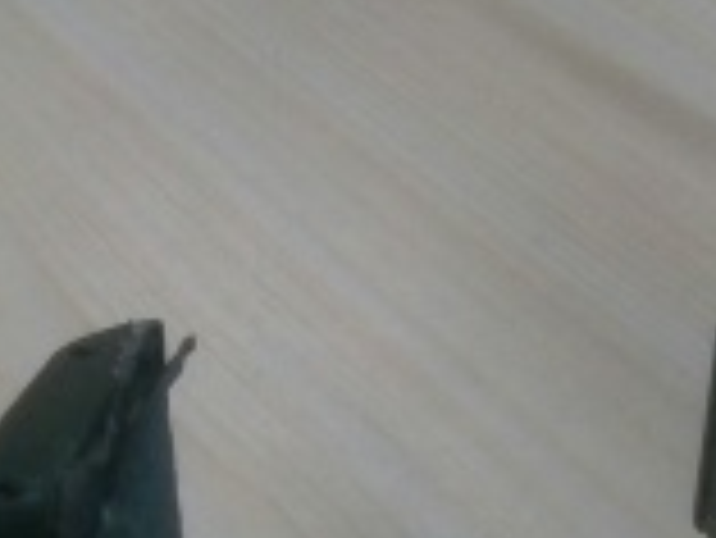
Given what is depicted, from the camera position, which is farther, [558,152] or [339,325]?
[558,152]

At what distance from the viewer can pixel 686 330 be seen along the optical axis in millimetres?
172

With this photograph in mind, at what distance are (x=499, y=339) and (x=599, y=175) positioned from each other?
4.3cm

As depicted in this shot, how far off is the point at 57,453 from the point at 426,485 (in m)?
0.092

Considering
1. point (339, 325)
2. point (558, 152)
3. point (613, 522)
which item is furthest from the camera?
point (558, 152)

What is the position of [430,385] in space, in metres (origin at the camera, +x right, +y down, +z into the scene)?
(0.012, 0.020, 0.167)

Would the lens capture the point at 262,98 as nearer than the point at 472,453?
No

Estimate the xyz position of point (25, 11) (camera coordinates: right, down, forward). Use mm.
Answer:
(-74, -57, 221)

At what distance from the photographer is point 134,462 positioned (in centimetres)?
8.4

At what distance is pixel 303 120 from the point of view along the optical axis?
0.202 m

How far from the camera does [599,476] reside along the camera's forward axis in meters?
0.157

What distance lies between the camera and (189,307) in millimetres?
176

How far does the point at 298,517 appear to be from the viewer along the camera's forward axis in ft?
0.504

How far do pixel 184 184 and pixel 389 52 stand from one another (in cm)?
5.4

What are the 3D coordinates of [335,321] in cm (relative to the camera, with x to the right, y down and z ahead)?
(-0.4, 0.9, 17.4)

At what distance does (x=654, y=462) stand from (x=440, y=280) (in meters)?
0.049

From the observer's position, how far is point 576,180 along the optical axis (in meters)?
0.192

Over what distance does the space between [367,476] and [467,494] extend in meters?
0.016

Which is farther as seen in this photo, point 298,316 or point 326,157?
point 326,157

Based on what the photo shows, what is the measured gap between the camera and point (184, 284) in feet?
0.587

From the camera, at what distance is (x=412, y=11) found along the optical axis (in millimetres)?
219

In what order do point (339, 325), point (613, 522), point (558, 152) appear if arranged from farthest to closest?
1. point (558, 152)
2. point (339, 325)
3. point (613, 522)
